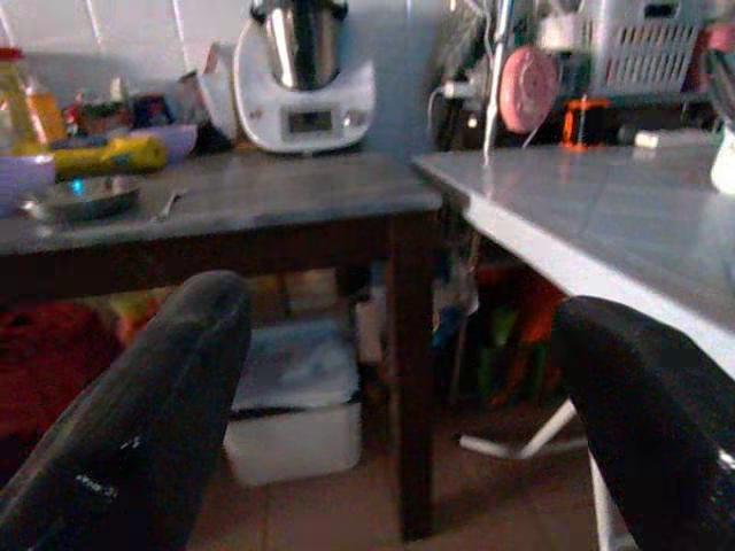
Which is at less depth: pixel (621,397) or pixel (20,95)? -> pixel (621,397)
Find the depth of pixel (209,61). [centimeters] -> 104.5 cm
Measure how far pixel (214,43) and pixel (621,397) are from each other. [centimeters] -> 120.0 cm
